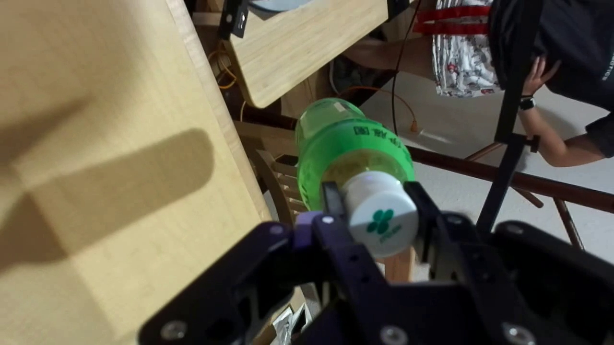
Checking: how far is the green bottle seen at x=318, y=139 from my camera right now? 7.6 in
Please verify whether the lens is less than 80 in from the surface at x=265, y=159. yep
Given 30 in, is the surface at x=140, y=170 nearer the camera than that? yep
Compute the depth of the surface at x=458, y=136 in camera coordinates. 49.5 in
